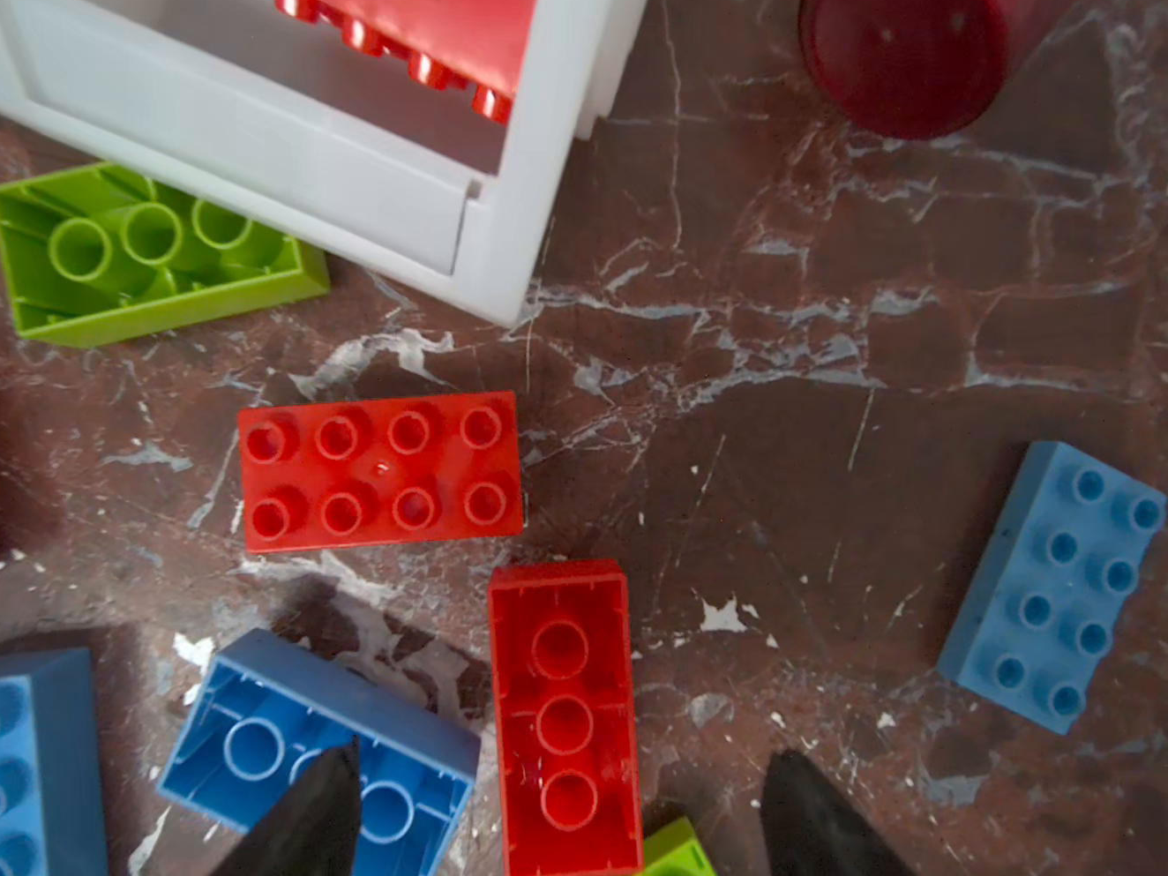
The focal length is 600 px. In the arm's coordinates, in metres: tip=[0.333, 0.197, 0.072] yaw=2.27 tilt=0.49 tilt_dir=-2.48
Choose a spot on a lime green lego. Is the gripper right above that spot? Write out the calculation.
Lime green lego: at (125, 260)
Going straight down, the gripper lands at: (542, 673)
Offset right in the image ≈ -0.095 m
Offset up in the image ≈ 0.089 m
Image right, in the arm's axes = (cos(yaw), sin(yaw)) = (cos(2.27), sin(2.27)) = (-0.644, 0.765)
Image up, in the arm's axes = (-sin(yaw), cos(yaw)) = (-0.765, -0.644)
Move = offset right × image right + offset up × image up = -0.095 × (-0.644, 0.765) + 0.089 × (-0.765, -0.644) = (-0.007, -0.130) m
Goal = tip + move = (0.333, 0.197) + (-0.007, -0.130) = (0.326, 0.067) m
Distance to move = √((-0.007)² + (-0.130)²) = 0.130 m
Lined up (within 0.02 m)? 0.130 ≥ 0.02, so no
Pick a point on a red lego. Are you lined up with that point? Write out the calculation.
Red lego: at (554, 605)
Going straight down, the gripper lands at: (542, 673)
Offset right in the image ≈ 0.003 m
Offset up in the image ≈ 0.014 m
Image right, in the arm's axes = (cos(yaw), sin(yaw)) = (cos(2.27), sin(2.27)) = (-0.644, 0.765)
Image up, in the arm's axes = (-sin(yaw), cos(yaw)) = (-0.765, -0.644)
Move = offset right × image right + offset up × image up = 0.003 × (-0.644, 0.765) + 0.014 × (-0.765, -0.644) = (-0.013, -0.007) m
Goal = tip + move = (0.333, 0.197) + (-0.013, -0.007) = (0.320, 0.190) m
Distance to move = √((-0.013)² + (-0.007)²) = 0.015 m
Lined up (within 0.02 m)? 0.015 < 0.02, so yes
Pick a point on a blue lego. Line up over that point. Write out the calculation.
Blue lego: at (1054, 583)
Going straight down, the gripper lands at: (542, 673)
Offset right in the image ≈ 0.131 m
Offset up in the image ≈ 0.016 m
Image right, in the arm's axes = (cos(yaw), sin(yaw)) = (cos(2.27), sin(2.27)) = (-0.644, 0.765)
Image up, in the arm's axes = (-sin(yaw), cos(yaw)) = (-0.765, -0.644)
Move = offset right × image right + offset up × image up = 0.131 × (-0.644, 0.765) + 0.016 × (-0.765, -0.644) = (-0.097, 0.090) m
Goal = tip + move = (0.333, 0.197) + (-0.097, 0.090) = (0.236, 0.287) m
Distance to move = √((-0.097)² + 0.090²) = 0.132 m
Lined up before moving (within 0.02 m)? 0.132 ≥ 0.02, so no
